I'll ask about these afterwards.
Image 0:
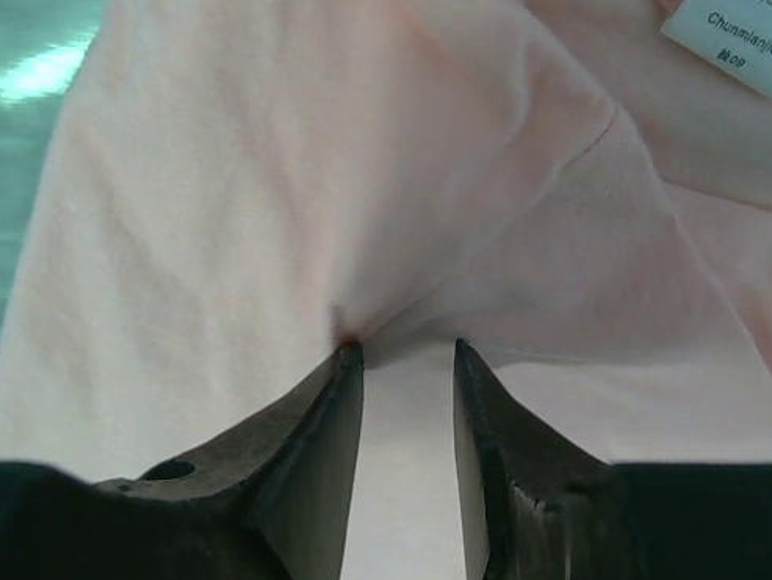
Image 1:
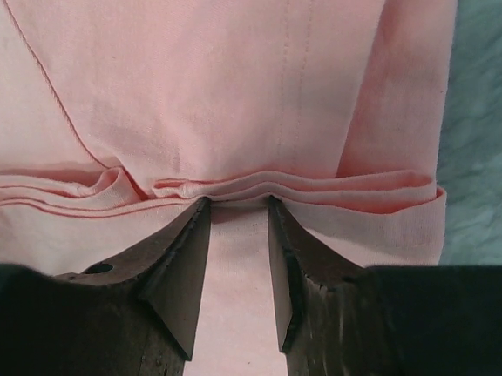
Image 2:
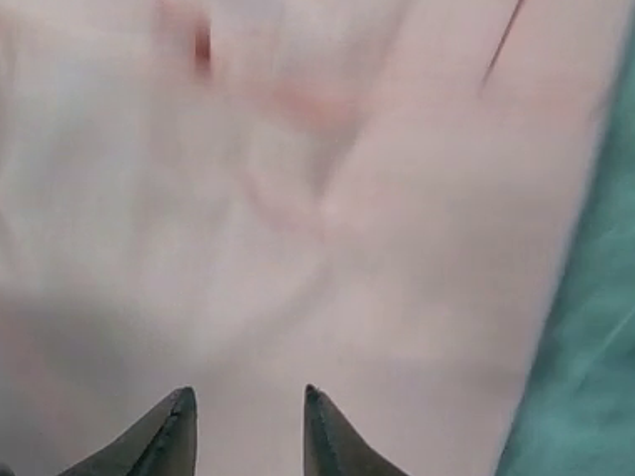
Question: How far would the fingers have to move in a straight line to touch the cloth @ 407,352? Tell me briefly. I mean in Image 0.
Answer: Around 0.003 m, I'd say.

